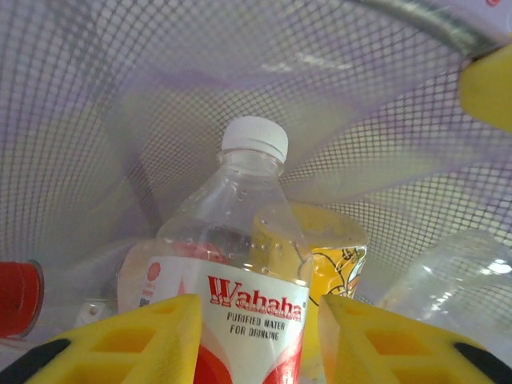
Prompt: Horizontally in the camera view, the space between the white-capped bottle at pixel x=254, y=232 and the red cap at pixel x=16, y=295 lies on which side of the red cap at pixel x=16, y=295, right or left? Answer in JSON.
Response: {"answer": "right"}

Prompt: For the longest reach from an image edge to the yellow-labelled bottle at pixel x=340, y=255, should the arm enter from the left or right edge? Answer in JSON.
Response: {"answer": "left"}

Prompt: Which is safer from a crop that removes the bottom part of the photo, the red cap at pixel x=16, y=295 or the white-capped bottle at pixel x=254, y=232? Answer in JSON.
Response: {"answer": "the white-capped bottle"}

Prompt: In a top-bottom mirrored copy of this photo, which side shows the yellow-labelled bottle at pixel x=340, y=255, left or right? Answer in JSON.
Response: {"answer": "right"}

